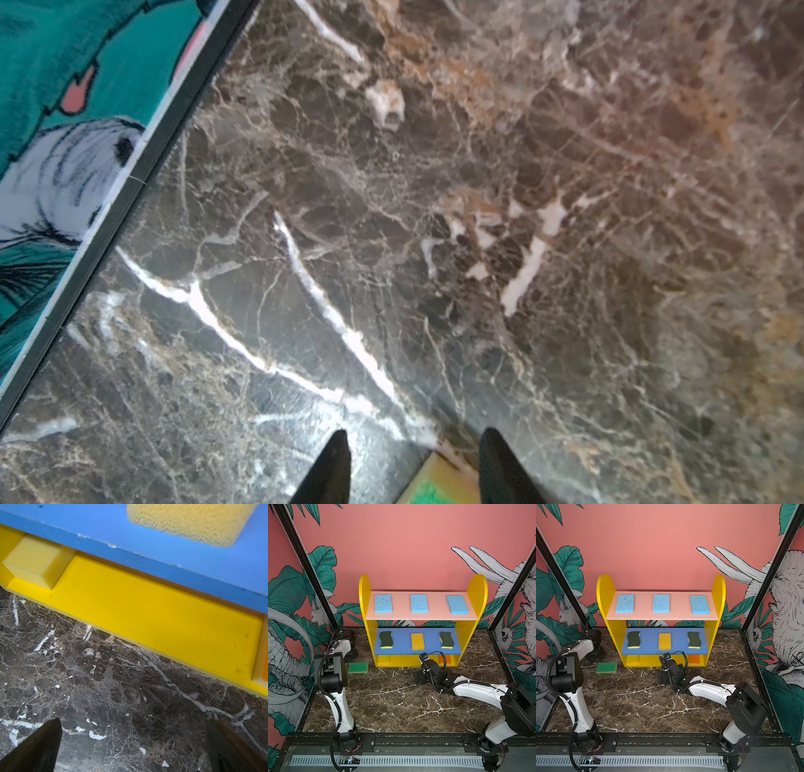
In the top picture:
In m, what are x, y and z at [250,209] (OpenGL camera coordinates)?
(-0.058, 0.015, -0.134)

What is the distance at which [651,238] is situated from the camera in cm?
10.8

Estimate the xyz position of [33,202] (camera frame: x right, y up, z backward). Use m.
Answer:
(-0.177, 0.022, -0.172)

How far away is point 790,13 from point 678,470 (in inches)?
5.30

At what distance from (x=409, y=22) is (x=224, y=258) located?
106 mm

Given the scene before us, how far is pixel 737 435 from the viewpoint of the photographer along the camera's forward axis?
4.19 inches

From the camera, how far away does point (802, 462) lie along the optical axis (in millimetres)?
103

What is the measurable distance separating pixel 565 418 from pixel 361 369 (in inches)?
2.85

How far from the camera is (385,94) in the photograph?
0.122 metres

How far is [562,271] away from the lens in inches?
4.48

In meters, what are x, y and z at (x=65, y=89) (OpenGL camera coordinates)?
(-0.145, 0.066, -0.153)

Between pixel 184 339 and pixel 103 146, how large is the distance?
0.115 m

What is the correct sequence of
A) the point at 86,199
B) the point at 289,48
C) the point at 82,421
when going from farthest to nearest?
1. the point at 86,199
2. the point at 82,421
3. the point at 289,48

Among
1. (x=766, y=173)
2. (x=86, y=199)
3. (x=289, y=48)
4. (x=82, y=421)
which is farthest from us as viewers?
(x=86, y=199)

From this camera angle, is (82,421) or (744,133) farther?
(82,421)

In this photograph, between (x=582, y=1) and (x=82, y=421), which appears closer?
(x=582, y=1)

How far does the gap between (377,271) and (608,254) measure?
3.05 inches

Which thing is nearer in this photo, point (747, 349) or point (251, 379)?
point (747, 349)

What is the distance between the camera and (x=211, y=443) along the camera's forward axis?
14.3 centimetres

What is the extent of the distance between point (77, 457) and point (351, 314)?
14.1 cm

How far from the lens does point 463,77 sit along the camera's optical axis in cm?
11.7

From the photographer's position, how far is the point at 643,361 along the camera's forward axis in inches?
4.35

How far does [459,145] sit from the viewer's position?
118 millimetres
